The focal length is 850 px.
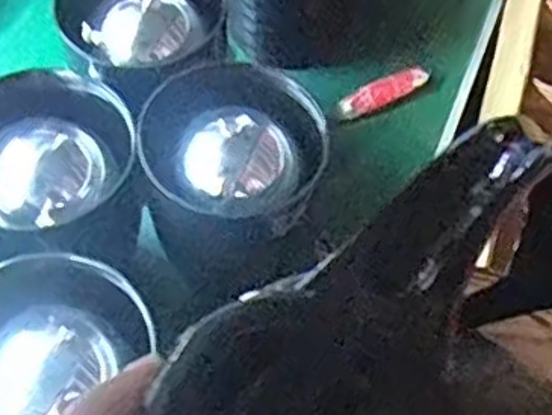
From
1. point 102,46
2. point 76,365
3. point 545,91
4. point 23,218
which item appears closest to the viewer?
point 76,365

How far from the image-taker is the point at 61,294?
529 mm

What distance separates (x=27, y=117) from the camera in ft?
1.942

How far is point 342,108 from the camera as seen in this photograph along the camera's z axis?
0.829 meters

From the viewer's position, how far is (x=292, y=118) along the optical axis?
0.620 metres

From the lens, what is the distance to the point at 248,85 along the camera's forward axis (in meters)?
0.619

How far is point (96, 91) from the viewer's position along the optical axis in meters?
0.595

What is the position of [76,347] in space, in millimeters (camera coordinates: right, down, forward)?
(-121, 85, 520)

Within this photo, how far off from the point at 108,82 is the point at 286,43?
0.800 feet

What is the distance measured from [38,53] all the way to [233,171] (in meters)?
0.306

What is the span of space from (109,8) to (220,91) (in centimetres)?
13.2

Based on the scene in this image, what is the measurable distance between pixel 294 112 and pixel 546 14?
349 millimetres

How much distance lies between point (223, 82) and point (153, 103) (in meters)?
0.056

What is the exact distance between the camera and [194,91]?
24.01 inches

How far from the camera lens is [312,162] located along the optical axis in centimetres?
60.7

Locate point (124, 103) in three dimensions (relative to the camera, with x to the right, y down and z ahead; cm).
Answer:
(-10.6, -7.3, 59.7)

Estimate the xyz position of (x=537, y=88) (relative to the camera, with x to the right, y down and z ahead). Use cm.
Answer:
(22.8, -10.4, 73.4)

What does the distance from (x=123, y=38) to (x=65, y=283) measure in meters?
0.221

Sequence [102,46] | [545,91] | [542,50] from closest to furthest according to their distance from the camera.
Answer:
[102,46] < [545,91] < [542,50]

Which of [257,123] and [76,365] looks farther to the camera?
[257,123]

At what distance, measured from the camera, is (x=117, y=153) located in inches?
23.97

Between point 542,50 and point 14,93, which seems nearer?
point 14,93

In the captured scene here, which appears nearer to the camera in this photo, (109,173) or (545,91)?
(109,173)
